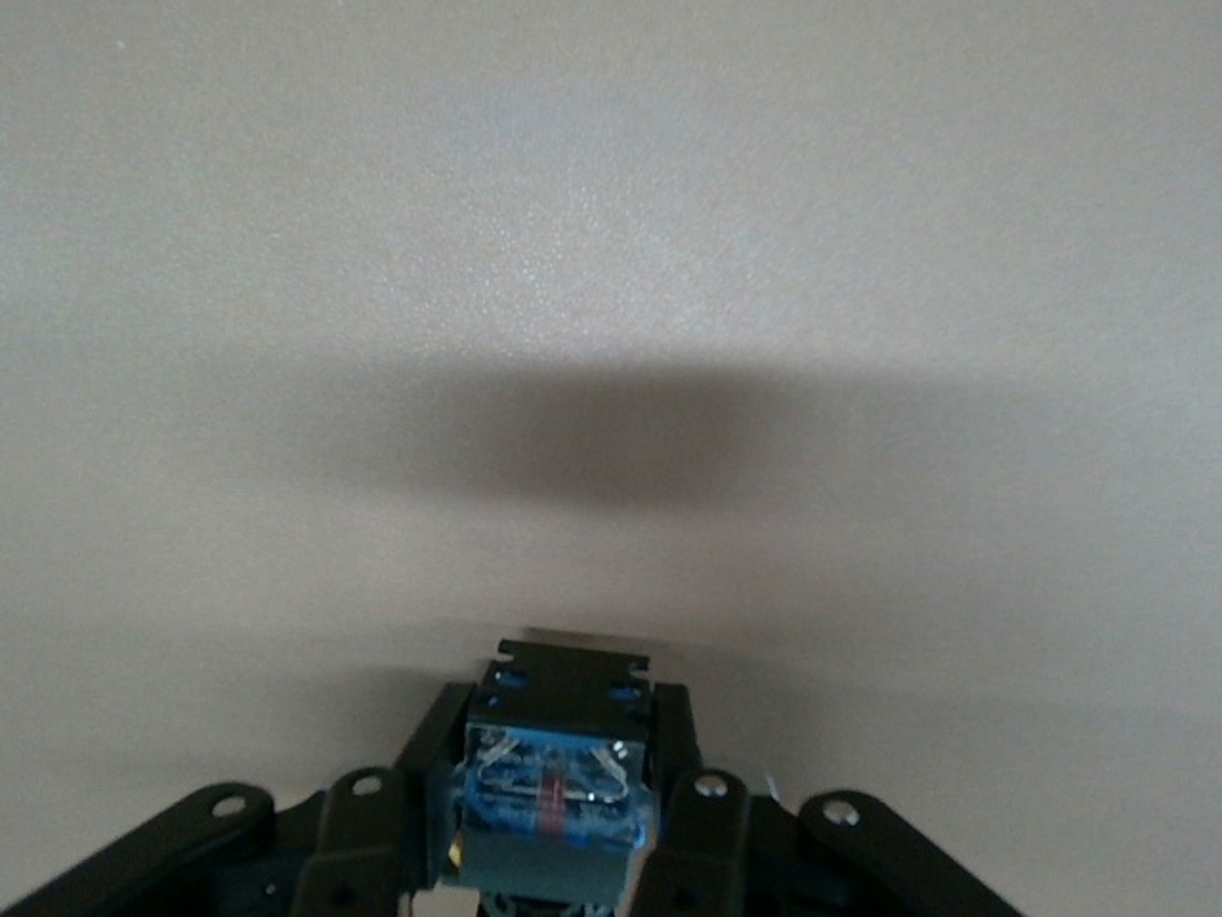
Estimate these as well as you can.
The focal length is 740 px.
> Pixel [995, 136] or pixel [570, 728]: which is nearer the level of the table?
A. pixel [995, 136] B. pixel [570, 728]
A
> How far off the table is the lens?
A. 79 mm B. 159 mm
B
